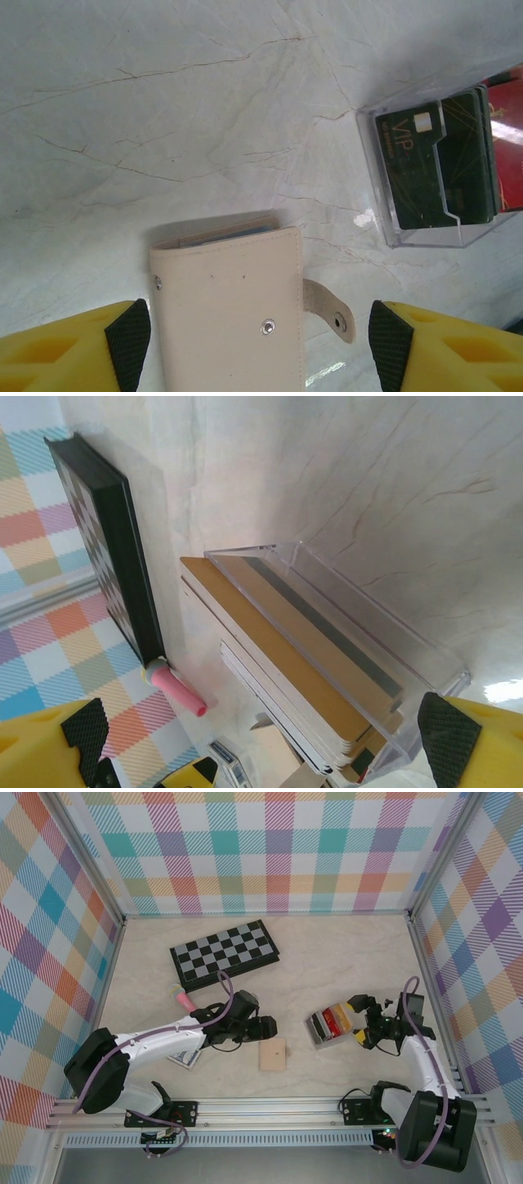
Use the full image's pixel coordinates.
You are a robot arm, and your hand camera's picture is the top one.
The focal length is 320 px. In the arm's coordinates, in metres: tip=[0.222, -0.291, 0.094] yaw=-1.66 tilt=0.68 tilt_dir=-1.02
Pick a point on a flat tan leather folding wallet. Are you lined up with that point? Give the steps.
Flat tan leather folding wallet: at (228, 314)
Where the gripper would land, going straight down: (185, 268)
Offset right in the picture: about 0.023 m
Offset up in the picture: about -0.028 m
Picture right, in the arm's axes = (cos(yaw), sin(yaw)) = (cos(-1.66), sin(-1.66)) = (-0.089, -0.996)
Picture up, in the arm's axes = (-sin(yaw), cos(yaw)) = (0.996, -0.089)
Move = offset right * picture right + offset up * picture up = 0.023 * (-0.089, -0.996) + (-0.028) * (0.996, -0.089) = (-0.030, -0.020) m
Goal = tip + move = (0.222, -0.291) + (-0.030, -0.020) = (0.192, -0.311) m
Length of the move = sqrt((-0.030)^2 + (-0.020)^2) = 0.036 m
Lined up (within 0.02 m)? 0.036 >= 0.02, so no
